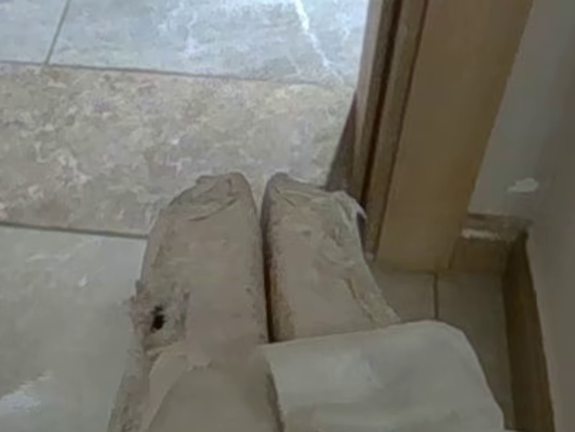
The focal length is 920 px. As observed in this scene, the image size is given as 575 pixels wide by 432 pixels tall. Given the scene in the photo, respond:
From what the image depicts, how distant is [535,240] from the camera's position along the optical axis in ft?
2.789

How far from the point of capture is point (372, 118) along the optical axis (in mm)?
876

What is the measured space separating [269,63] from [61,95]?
0.248 meters

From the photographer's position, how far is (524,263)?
85.9cm

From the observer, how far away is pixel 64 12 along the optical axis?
3.787 feet

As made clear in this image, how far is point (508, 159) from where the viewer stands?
82.2 cm

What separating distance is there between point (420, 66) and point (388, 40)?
3.26 inches

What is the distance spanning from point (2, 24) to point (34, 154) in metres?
0.232

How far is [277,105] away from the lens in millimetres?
1062

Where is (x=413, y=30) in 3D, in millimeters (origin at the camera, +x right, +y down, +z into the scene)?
(93, -141, 730)

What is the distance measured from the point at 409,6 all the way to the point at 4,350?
18.55 inches

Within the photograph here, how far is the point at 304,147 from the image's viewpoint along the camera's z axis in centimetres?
102.5

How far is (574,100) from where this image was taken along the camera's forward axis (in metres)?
0.759

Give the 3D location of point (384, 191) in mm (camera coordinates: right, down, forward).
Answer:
(85, -22, 869)

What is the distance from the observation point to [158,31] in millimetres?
1137

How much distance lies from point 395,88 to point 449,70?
0.192 ft

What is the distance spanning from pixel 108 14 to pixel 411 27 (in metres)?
0.541

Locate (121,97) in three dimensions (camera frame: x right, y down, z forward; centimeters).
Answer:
(-19.6, -13.7, 106.1)
